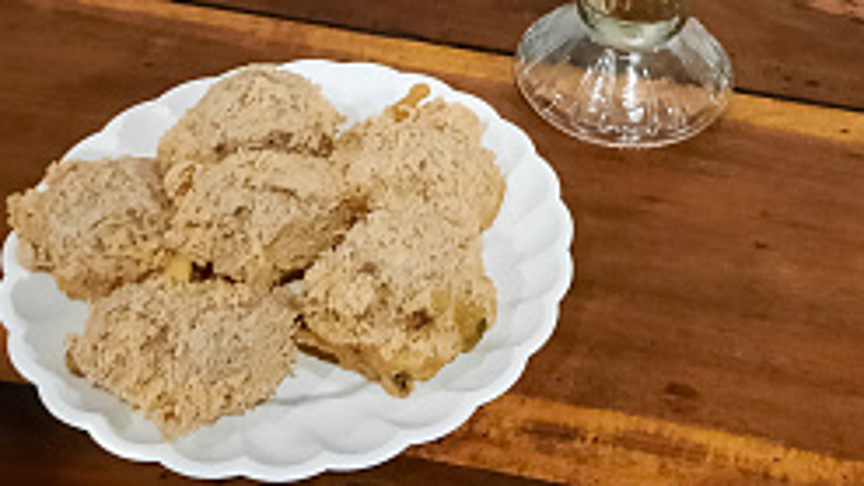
Looking through the camera, the white plate is about 57.4 centimetres away.
Seen from the camera, the fried snack piece at pixel <187, 351> lies at a depth of 55.4 centimetres.
Depth-wise, of the point at <369, 368> and the point at <736, 208>, the nearer is the point at <369, 368>.
